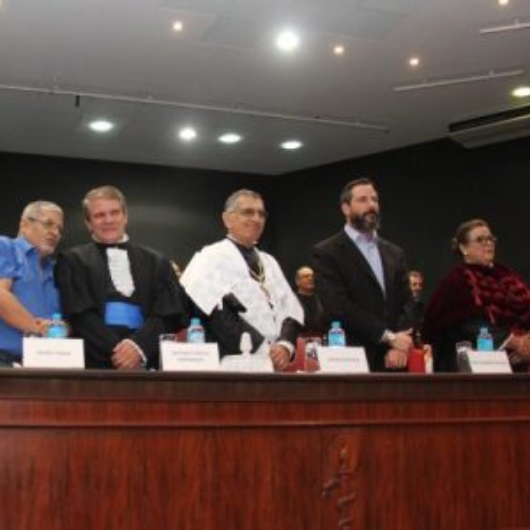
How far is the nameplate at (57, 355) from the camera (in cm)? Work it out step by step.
Opposite edges: (22, 352), (84, 354)
Actual size ~ 18.3 cm
Size in pixels = sqrt((84 - 22)**2 + (354 - 352)**2) = 62 px
Focal length ~ 840 px
Depth = focal length * actual size / size in pixels = 840 * 18.3 / 62 = 247.9 cm
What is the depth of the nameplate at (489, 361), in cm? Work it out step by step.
Opposite edges: (467, 361), (510, 362)
Actual size ~ 15.3 cm
Size in pixels = sqrt((510 - 467)**2 + (362 - 361)**2) = 43 px
Depth = focal length * actual size / size in pixels = 840 * 15.3 / 43 = 298.9 cm
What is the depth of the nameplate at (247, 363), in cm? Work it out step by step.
Opposite edges: (219, 363), (272, 363)
Actual size ~ 18.2 cm
Size in pixels = 272 - 219 = 53 px
Depth = focal length * actual size / size in pixels = 840 * 18.2 / 53 = 288.5 cm
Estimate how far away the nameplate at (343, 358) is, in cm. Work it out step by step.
Opposite edges: (317, 360), (367, 360)
Actual size ~ 16.8 cm
Size in pixels = 367 - 317 = 50 px
Depth = focal length * actual size / size in pixels = 840 * 16.8 / 50 = 282.2 cm
